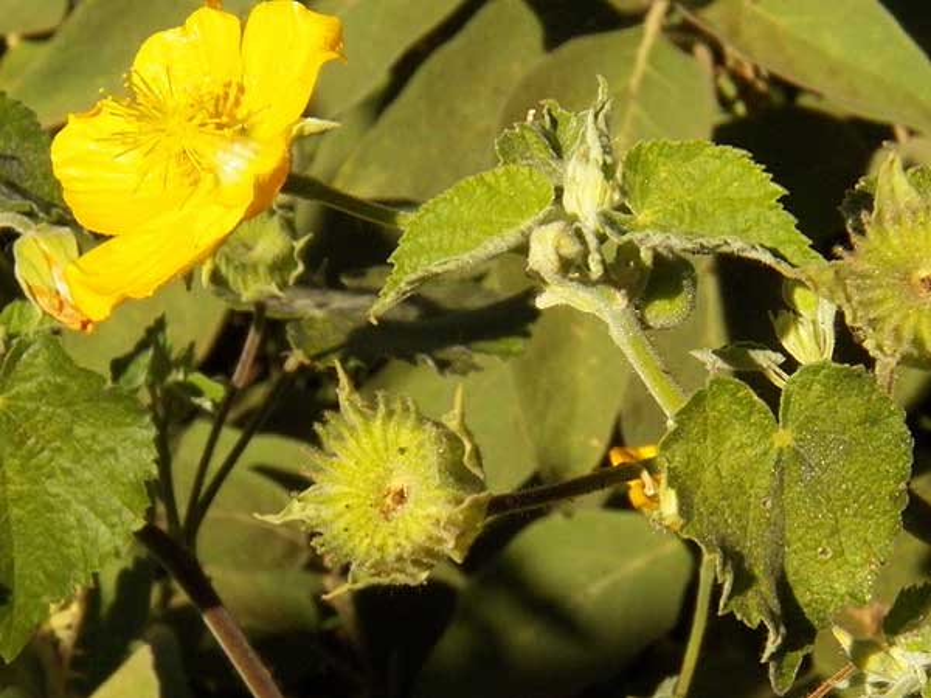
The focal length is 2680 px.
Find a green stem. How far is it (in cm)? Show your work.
Position in the image: (222, 418)
Endpoints: (185, 539), (263, 306)
Size in pixels = sqrt((263 - 185)^2 + (539 - 306)^2) = 246 px
True size ≈ 2.3 cm
Distance from the camera = focal length * true size / size in pixels = 2680 * 2.3 / 246 = 25.1 cm
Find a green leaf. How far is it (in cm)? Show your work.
Position in the image: (793, 497)
Endpoints: (784, 689), (799, 369)
Size in pixels = sqrt((799 - 784)^2 + (689 - 369)^2) = 320 px
True size ≈ 2.3 cm
Distance from the camera = focal length * true size / size in pixels = 2680 * 2.3 / 320 = 19.3 cm
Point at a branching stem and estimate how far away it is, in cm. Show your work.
Position in the image: (235, 455)
Endpoints: (188, 540), (289, 373)
Size in pixels = sqrt((289 - 188)^2 + (540 - 373)^2) = 195 px
True size ≈ 1.8 cm
Distance from the camera = focal length * true size / size in pixels = 2680 * 1.8 / 195 = 24.7 cm
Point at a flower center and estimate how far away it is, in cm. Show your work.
Position in the image: (188, 129)
Endpoints: (115, 109), (256, 149)
Size in pixels = sqrt((256 - 115)^2 + (149 - 109)^2) = 147 px
True size ≈ 1.2 cm
Distance from the camera = focal length * true size / size in pixels = 2680 * 1.2 / 147 = 21.9 cm
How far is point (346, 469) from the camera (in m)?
0.199
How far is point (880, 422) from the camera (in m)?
0.192
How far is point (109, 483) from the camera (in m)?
0.218
